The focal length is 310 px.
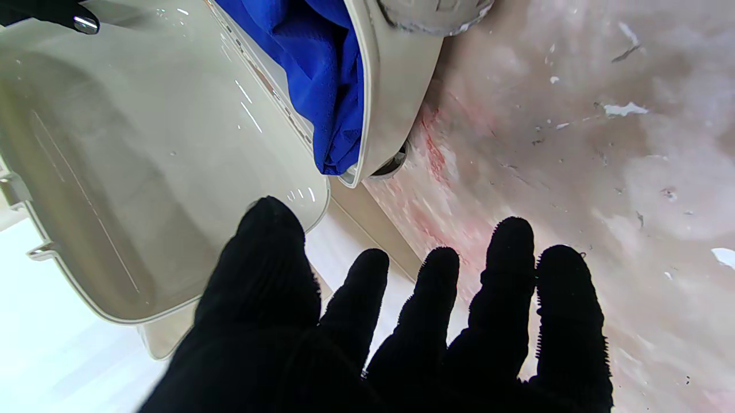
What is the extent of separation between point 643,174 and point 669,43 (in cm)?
5.0

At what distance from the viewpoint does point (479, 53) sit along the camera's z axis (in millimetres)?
155

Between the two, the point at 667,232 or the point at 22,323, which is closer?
the point at 667,232

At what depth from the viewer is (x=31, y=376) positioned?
394mm

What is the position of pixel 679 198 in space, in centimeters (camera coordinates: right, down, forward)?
(11.7, -0.5, 11.7)

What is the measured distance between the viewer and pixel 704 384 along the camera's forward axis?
154 mm

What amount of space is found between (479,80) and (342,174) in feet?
0.440

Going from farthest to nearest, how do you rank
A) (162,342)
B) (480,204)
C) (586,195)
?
(162,342)
(480,204)
(586,195)

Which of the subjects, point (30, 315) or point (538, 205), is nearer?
point (538, 205)

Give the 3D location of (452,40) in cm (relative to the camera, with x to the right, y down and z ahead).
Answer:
(4.3, -9.1, 16.6)

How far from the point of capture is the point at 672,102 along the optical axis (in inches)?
4.05

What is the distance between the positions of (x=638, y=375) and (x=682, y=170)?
153 millimetres

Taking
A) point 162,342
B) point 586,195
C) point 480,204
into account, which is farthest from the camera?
point 162,342

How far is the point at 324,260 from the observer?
0.482 meters

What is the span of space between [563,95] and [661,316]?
0.399 ft

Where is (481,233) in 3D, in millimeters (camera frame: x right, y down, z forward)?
(88, 17, 251)

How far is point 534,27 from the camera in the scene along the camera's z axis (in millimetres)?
127

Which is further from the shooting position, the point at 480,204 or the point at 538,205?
the point at 480,204

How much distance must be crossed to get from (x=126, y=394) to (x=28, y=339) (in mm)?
156

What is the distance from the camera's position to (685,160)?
0.357 ft

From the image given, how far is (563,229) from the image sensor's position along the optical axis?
176mm

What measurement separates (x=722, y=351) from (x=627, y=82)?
0.427 feet

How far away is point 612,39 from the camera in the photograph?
106 millimetres
